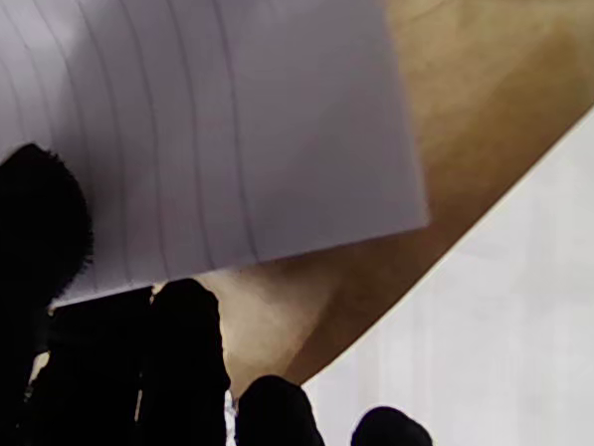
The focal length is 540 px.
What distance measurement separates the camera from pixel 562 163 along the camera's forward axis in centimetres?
44.8

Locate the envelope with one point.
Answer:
[499, 92]

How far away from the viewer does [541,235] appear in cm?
45.8

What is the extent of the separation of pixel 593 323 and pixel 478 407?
110 millimetres

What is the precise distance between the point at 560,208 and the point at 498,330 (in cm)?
10.3

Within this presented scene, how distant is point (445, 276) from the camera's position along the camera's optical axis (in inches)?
19.26

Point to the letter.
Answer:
(162, 102)

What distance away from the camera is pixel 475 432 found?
1.623ft

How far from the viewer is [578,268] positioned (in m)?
0.451

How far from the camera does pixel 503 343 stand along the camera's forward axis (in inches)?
18.79

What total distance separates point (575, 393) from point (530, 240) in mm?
123

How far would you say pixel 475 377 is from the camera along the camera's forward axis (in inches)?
19.29

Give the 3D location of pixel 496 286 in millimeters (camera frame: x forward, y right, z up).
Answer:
(474, 153, -52)

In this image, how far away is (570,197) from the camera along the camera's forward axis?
44.8cm

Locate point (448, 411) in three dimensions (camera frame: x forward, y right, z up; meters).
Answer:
(0.501, 0.128, -0.166)
